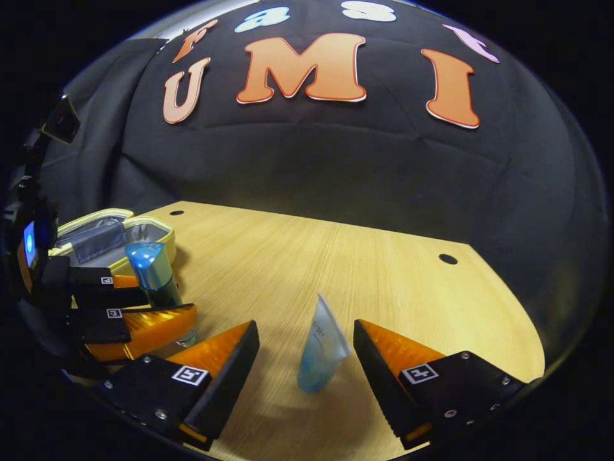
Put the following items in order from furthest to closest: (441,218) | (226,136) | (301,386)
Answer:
(226,136), (441,218), (301,386)

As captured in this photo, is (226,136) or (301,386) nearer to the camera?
(301,386)

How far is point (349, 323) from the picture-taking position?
24.4 cm

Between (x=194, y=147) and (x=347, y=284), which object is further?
(x=194, y=147)

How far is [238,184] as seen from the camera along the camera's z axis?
60.1cm

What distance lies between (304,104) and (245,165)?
262 millimetres

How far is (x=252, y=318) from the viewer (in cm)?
24.2

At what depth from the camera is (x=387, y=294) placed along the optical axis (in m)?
0.301

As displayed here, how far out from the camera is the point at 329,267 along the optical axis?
370 mm

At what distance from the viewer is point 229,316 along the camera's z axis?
0.240 m

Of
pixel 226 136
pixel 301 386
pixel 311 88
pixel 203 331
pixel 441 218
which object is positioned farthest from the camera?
pixel 226 136

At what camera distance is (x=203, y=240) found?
439 millimetres

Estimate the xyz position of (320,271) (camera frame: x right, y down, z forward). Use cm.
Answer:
(2.5, 8.2, 35.9)

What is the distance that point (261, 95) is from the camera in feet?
1.407

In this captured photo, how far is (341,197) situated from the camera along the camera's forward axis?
1.761 ft

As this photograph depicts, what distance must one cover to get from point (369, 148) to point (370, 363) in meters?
0.479

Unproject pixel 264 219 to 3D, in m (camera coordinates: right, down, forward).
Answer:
(-0.120, -0.034, 0.572)

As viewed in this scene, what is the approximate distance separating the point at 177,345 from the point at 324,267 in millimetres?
283

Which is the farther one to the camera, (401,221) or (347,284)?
(401,221)

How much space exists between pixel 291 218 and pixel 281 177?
0.453 ft

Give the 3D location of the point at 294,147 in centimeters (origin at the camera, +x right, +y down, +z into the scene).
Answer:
(-3.1, -24.3, 49.3)

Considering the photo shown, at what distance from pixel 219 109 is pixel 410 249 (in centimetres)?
69.0

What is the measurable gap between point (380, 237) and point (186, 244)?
1.552 ft
